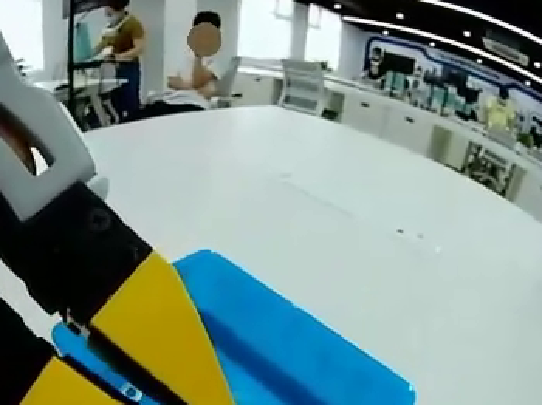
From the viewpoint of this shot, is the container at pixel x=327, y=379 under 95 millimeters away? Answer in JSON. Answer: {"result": false}
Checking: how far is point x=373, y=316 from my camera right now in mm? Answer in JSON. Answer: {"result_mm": 265}
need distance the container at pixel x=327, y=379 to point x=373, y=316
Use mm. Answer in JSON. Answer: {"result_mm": 111}
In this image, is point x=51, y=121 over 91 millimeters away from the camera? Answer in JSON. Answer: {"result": false}
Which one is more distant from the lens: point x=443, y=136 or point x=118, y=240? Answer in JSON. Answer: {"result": "point x=443, y=136"}
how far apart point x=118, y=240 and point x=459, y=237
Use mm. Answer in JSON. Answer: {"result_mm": 507}
